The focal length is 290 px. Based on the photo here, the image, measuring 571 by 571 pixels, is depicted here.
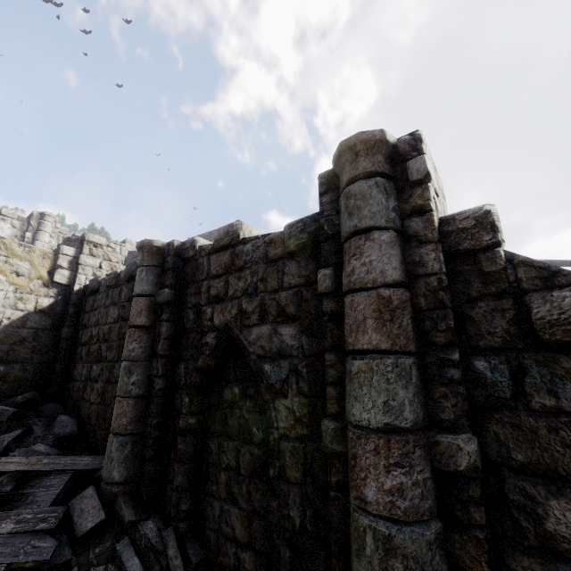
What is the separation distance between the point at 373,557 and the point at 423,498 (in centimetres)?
58

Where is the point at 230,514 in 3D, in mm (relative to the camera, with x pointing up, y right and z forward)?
(-3281, -787, 4094)

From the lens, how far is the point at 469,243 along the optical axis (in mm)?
2742

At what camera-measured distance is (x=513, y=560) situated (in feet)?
7.04

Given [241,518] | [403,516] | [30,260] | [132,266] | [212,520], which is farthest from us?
[30,260]

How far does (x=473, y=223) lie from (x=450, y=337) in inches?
45.3

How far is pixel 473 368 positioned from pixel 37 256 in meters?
10.9

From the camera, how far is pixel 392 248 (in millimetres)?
2820

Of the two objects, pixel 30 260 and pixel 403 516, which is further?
pixel 30 260

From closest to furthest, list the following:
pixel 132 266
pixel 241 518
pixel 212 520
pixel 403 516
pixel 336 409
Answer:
pixel 403 516 → pixel 336 409 → pixel 241 518 → pixel 212 520 → pixel 132 266

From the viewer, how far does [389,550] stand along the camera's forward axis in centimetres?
212

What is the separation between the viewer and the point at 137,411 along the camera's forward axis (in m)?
4.99

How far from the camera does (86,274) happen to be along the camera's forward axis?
9.11 metres

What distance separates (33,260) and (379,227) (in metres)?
9.96

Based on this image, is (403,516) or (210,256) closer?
(403,516)

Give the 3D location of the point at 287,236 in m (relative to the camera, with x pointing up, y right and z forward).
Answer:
(0.70, 0.03, 4.12)

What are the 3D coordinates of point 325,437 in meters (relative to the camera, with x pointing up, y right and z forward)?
(-1.56, 0.41, 2.93)

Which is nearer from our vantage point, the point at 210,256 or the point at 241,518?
the point at 241,518

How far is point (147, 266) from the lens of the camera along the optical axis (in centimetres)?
576

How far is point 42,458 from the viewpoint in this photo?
205 inches

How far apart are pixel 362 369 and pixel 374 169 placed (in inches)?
81.9

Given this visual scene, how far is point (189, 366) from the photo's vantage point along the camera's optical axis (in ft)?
16.3

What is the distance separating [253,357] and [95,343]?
5.75 meters
